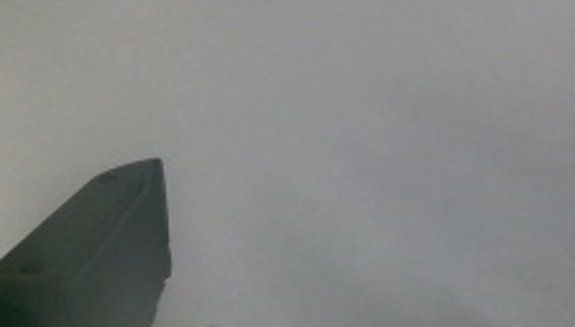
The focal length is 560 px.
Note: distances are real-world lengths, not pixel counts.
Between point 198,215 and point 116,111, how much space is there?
0.054m

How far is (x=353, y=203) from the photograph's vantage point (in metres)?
0.157

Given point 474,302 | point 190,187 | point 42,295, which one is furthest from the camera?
point 190,187

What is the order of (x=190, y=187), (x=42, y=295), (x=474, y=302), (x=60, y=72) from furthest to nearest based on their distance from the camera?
(x=60, y=72)
(x=190, y=187)
(x=474, y=302)
(x=42, y=295)

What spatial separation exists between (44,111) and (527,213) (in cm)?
15.8

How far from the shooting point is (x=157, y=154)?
17.6 centimetres

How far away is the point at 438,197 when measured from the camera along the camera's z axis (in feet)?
0.505

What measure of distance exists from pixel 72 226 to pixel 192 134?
10.4 cm

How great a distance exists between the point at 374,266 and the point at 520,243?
39mm

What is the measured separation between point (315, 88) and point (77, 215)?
0.117 meters

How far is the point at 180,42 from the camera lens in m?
0.207

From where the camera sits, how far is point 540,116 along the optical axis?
0.166 m

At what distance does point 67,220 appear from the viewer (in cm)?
7.8

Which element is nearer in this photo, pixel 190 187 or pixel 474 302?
pixel 474 302

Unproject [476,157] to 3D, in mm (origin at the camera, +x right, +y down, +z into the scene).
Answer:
(56, -2, 160)

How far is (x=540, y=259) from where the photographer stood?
0.456 ft

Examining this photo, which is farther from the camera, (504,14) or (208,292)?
(504,14)

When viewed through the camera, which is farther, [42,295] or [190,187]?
[190,187]

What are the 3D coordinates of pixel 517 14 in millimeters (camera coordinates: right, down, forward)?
(83, -54, 194)

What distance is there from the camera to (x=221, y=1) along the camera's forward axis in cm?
21.9

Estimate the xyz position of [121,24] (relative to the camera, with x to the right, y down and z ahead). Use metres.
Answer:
(-0.063, -0.054, 0.218)

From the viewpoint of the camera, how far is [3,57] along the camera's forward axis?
214 mm

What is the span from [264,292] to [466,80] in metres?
0.095
